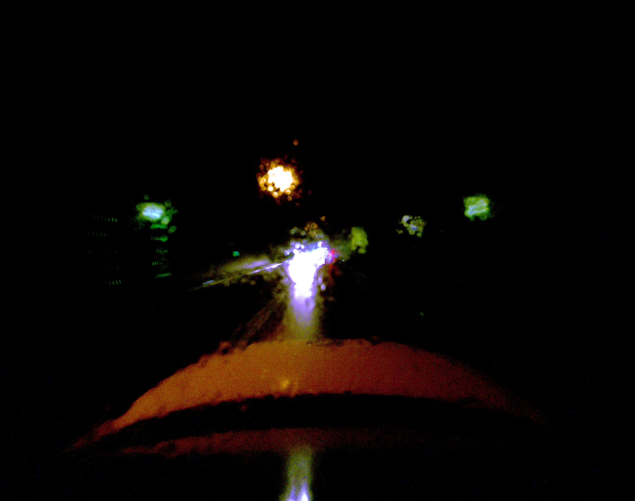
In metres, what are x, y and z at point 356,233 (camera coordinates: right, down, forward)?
(4.81, -2.13, 33.20)

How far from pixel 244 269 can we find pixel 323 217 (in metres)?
16.9

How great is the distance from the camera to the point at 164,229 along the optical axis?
31.8 feet

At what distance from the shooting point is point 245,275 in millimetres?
15140

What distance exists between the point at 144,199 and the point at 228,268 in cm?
818

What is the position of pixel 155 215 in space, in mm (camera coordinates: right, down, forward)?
(-6263, -1252, 8933)

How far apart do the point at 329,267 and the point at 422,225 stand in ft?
63.6

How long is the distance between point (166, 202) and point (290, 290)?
6.43 metres

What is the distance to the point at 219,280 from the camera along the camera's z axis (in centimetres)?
1202

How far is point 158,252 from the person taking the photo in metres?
9.56

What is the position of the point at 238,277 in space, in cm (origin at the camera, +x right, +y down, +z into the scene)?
(-491, 165, 1390)

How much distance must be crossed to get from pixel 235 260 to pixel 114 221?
9910mm

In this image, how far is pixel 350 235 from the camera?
33.3 m

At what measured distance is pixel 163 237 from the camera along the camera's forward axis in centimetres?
932

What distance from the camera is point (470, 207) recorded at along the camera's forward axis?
353 inches

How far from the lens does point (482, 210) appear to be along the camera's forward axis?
881 centimetres

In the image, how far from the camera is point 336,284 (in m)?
33.2
